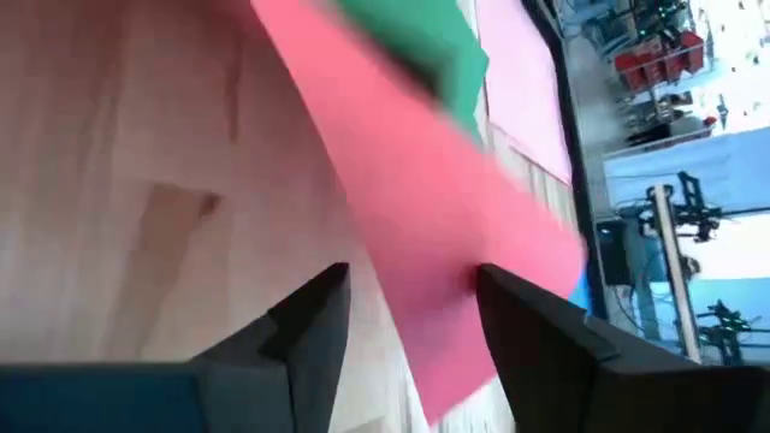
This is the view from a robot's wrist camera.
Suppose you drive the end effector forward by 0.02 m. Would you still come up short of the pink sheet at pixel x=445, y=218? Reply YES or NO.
NO

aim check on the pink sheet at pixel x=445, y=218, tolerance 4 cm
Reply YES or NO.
YES

